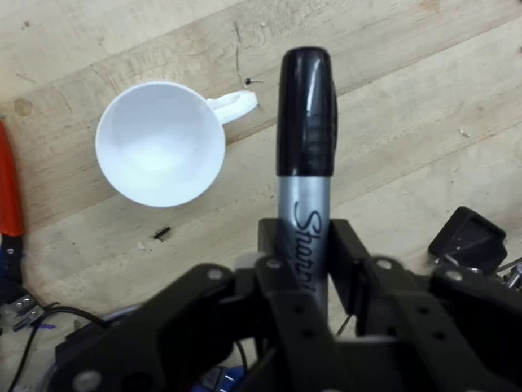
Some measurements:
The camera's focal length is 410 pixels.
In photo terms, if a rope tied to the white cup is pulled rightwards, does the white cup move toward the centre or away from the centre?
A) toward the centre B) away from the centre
A)
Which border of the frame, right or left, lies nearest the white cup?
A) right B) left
B)
